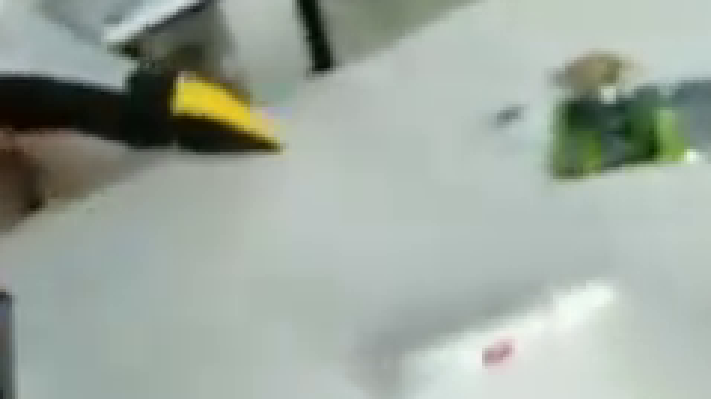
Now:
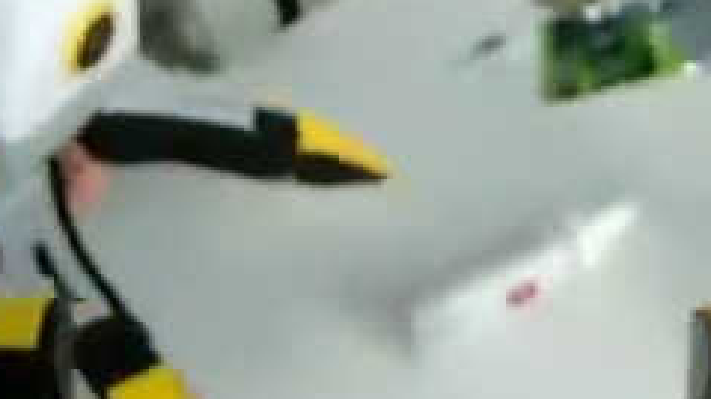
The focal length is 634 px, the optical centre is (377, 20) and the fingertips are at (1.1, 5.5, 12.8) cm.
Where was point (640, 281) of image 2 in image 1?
[614, 351]
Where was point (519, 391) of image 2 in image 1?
out of view
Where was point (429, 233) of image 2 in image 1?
[425, 292]
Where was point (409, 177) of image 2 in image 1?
[415, 238]
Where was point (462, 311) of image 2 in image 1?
[440, 365]
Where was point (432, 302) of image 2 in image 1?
[413, 354]
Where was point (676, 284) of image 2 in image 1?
[650, 355]
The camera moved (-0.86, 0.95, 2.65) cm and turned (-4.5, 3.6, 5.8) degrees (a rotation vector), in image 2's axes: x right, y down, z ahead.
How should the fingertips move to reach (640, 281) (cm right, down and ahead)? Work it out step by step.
In image 1: (614, 351)
Lens distortion: too large to triangulate
Estimated depth ≈ 25.0 cm
Right of the camera ≈ 11.8 cm
Down from the camera ≈ 11.7 cm
Offset = (right, down, depth) - fingertips = (11.8, 11.7, 25.0) - (1.1, 5.5, 12.8) = (10.7, 6.2, 12.2) cm
Between the fingers? no
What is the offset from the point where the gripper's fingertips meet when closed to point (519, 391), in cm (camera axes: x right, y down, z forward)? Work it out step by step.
In image 1: out of view, so can't triangulate
Estimated depth ≈ 22.1 cm
Right of the camera ≈ 5.8 cm
Down from the camera ≈ 15.1 cm
Offset = (right, down, depth) - fingertips = (5.8, 15.1, 22.1) - (1.1, 5.5, 12.8) = (4.7, 9.6, 9.3) cm
Between the fingers? no
